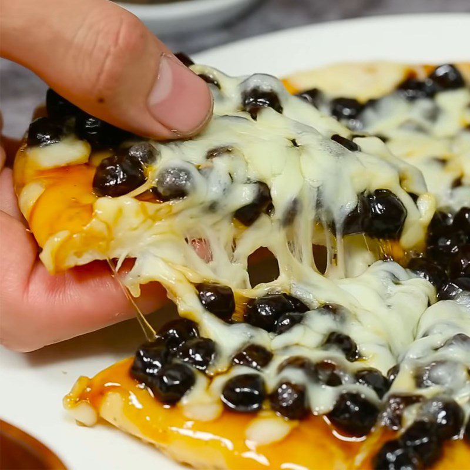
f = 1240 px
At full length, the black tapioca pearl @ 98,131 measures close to 1.0 cm.
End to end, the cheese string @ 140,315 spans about 1.9 cm.
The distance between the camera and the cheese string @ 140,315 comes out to 23.7 cm.
